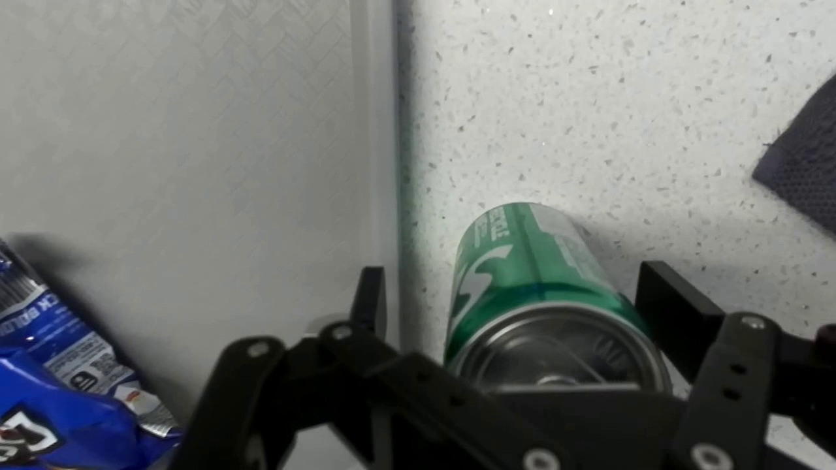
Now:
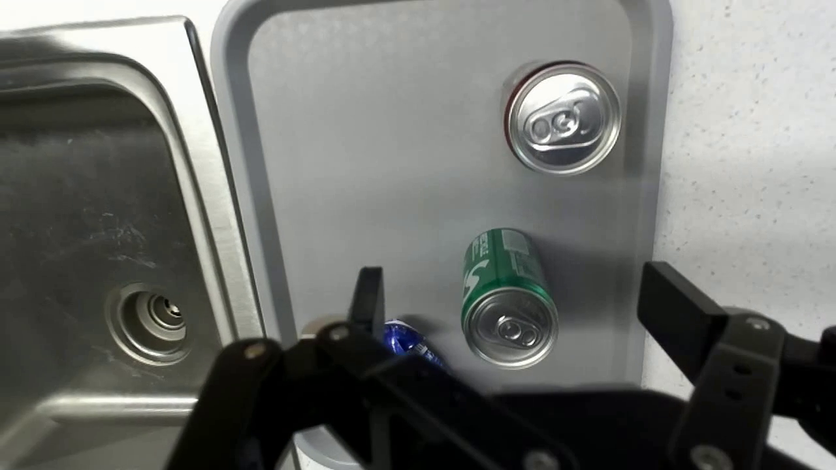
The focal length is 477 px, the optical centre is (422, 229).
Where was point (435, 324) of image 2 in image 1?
[76, 253]
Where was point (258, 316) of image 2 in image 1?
out of view
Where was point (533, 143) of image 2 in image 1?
out of view
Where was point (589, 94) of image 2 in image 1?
out of view
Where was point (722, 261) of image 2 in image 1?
[535, 155]
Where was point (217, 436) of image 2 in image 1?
on the gripper
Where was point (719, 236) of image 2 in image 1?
[528, 106]
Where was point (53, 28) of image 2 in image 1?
out of view
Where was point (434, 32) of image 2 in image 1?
out of view
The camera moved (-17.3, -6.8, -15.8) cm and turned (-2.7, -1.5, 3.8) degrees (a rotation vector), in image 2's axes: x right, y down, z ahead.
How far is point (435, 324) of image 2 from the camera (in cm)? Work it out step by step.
Same point in image 1: (76, 253)
Lens distortion: small
Corrected for the turn = (76, 253) rotated by (2.7, 1.5, -3.8) degrees = (97, 252)
Shift in x = 97 − 435 = -338 px
Pixels from centre = 97 − 422 = -325 px
Depth = (focal length × move right − pixels from centre × move ahead) ÷ shift = (477 × (-17.3) − (-325) × (-15.8)) ÷ (-338) = (-8252.1 − 5135) ÷ (-338) = -13387.1 ÷ (-338) = 39.6 cm
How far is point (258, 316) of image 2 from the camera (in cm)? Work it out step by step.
Same point in image 1: out of view, so can't triangulate
Depth by eye ≈ 41.2 cm
